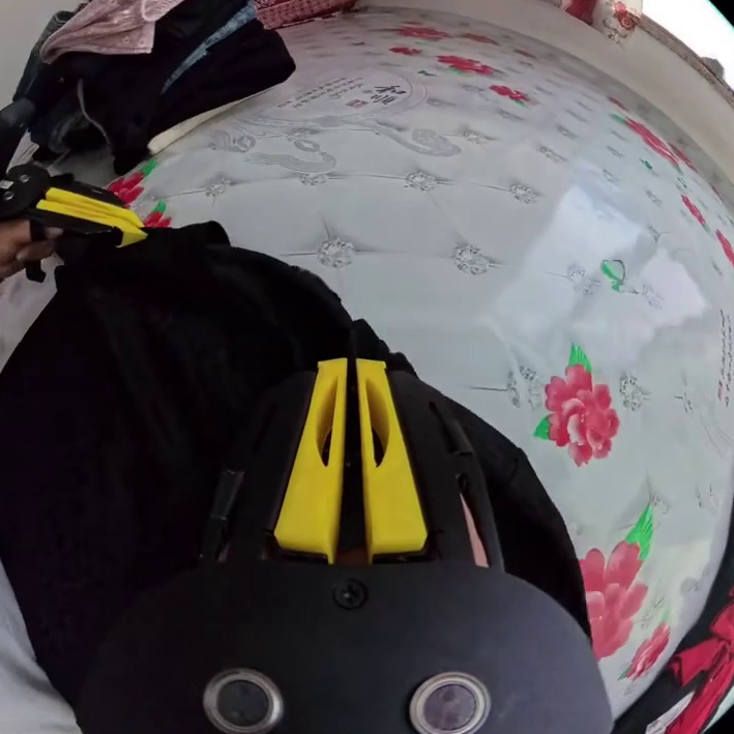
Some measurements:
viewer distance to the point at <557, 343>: 30 cm
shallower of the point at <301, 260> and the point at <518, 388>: the point at <518, 388>
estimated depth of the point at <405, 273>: 32 cm
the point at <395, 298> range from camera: 31 cm
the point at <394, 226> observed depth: 35 cm
